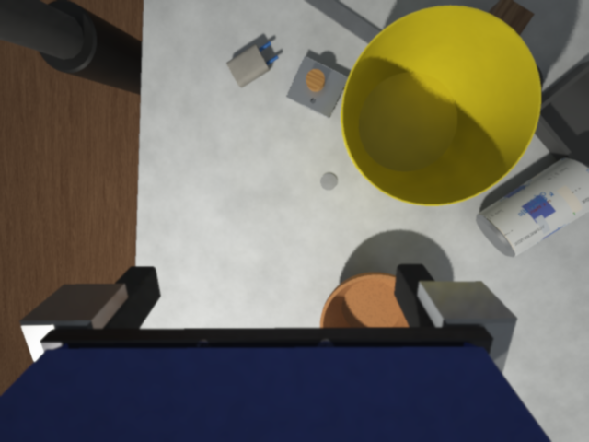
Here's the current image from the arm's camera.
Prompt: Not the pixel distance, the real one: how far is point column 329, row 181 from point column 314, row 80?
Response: approx. 13.1 cm

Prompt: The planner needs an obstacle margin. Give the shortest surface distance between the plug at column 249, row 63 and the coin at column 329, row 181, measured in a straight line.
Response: approx. 15.4 cm

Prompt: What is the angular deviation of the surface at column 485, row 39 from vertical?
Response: approx. 3°

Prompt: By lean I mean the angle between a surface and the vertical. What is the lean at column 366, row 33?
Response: approx. 89°

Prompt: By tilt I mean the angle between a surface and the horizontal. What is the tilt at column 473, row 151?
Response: approx. 75°

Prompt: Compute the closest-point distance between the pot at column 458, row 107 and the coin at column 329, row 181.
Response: approx. 4.6 cm

